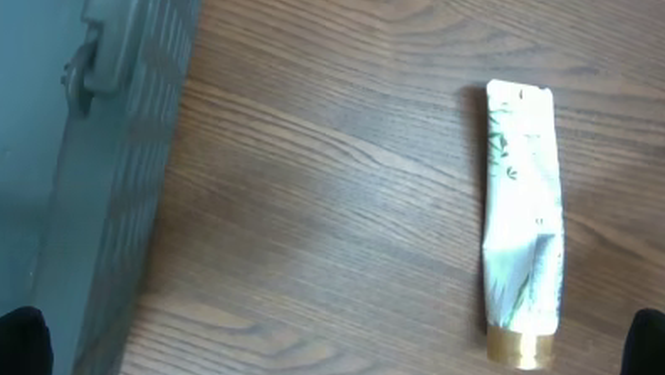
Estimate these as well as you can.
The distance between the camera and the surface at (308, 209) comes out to 43.2 centimetres.
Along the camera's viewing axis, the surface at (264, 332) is 43.5 centimetres out.
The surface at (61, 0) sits 39.6 centimetres from the camera.
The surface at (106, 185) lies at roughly 15.3 centimetres from the camera.
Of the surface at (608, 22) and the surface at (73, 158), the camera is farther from the surface at (608, 22).
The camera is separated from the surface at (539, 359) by 40.4 centimetres.
